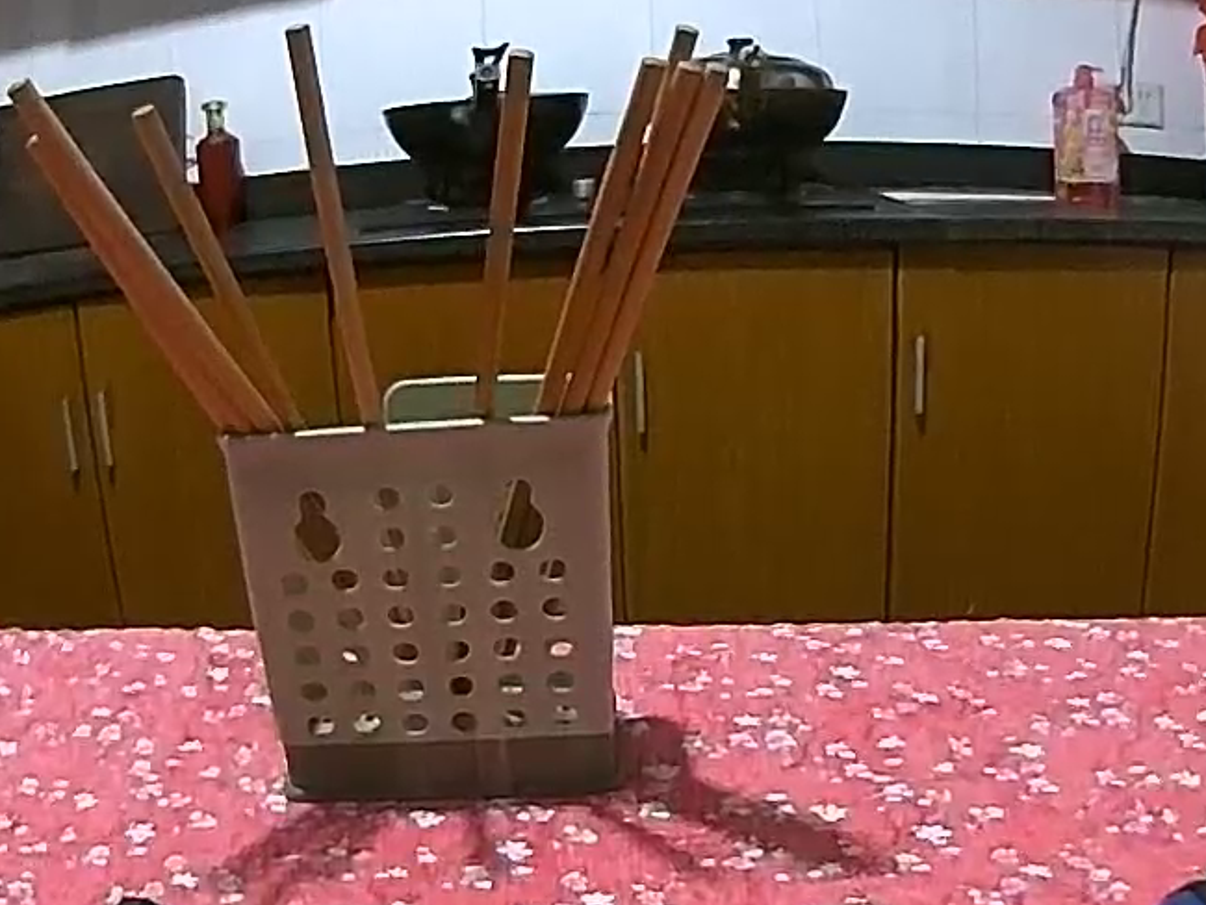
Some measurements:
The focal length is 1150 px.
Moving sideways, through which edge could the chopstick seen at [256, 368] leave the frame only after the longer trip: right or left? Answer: right
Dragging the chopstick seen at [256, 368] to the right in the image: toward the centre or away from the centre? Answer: toward the centre
